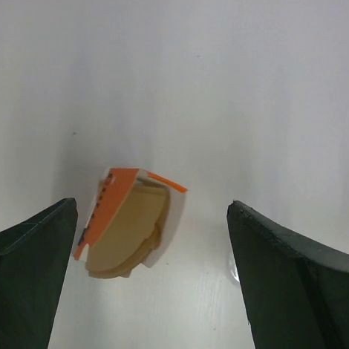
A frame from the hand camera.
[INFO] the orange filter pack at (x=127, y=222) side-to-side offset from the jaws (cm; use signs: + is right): -2.7
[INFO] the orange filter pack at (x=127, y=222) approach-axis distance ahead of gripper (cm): 9.5
